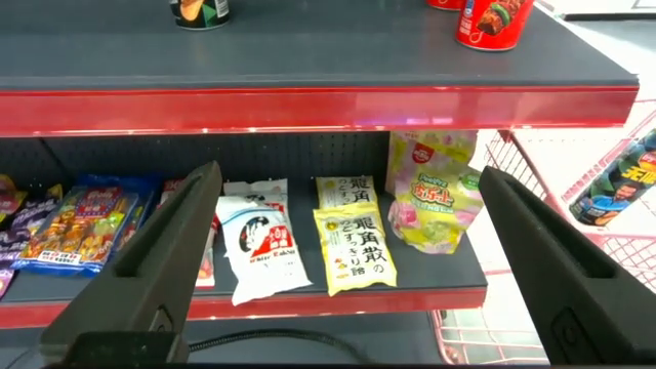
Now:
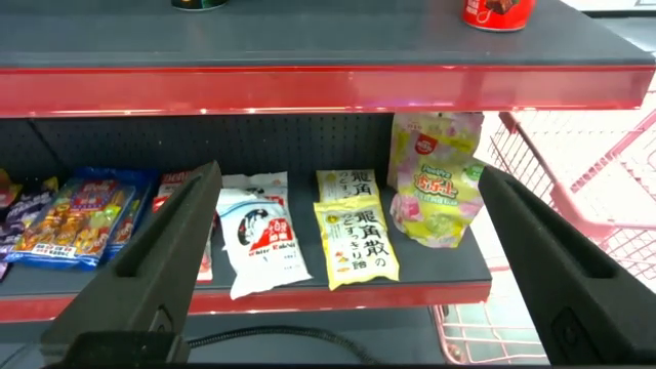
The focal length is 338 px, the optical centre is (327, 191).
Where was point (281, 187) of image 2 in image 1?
[281, 193]
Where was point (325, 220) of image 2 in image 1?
[324, 227]
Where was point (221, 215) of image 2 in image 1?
[223, 223]
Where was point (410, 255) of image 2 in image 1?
[407, 261]
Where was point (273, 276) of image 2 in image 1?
[273, 282]
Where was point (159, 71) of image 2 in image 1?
[165, 93]
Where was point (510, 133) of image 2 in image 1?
[505, 142]
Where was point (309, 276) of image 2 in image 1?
[308, 282]
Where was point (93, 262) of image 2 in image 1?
[98, 269]
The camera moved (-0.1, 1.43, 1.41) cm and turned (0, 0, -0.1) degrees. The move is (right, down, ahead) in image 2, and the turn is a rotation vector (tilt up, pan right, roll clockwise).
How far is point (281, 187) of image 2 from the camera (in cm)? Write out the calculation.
Same point in image 1: (281, 193)
Lens distortion: small
Corrected for the turn = (281, 193) rotated by (0, 0, 0.1) degrees = (281, 193)
Disparity in y = 193 − 187 = 6 px, too small to triangulate
Depth by eye ≈ 71.9 cm
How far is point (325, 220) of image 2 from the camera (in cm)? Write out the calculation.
Same point in image 1: (324, 227)
Lens distortion: small
Corrected for the turn = (324, 227) rotated by (0, 0, 0.1) degrees = (324, 227)
Disparity in y = 227 − 220 = 7 px, too small to triangulate
Depth by eye ≈ 65.0 cm
